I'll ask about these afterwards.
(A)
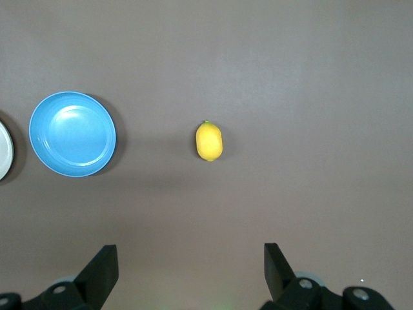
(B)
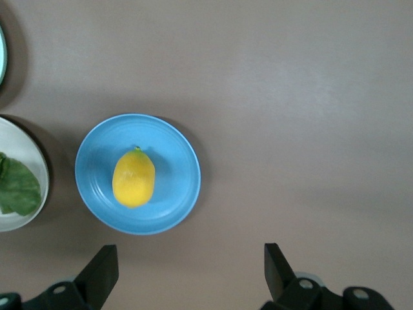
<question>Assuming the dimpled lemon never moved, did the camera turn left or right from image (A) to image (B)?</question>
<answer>right</answer>
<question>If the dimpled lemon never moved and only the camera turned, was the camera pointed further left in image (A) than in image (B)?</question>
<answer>yes</answer>
